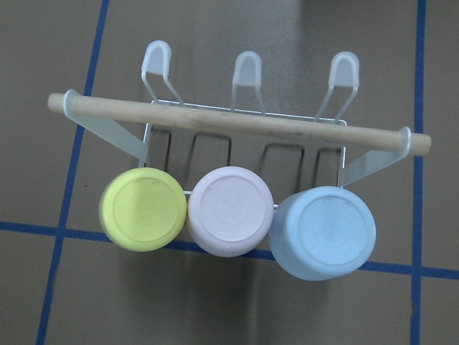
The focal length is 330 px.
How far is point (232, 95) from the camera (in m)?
0.400
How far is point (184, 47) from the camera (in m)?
0.415
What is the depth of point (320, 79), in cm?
39.6
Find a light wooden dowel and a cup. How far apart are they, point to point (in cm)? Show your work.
Light wooden dowel: at (123, 111), depth ≈ 22.1 cm
Cup: at (323, 230), depth ≈ 21.2 cm
Offset across the image ≈ 15.1 cm
Depth offset = 22.1 - 21.2 = 0.9 cm
Straight-line distance = √(offset across the image² + depth offset²) = √(15.1² + 0.9²) = 15.1 cm
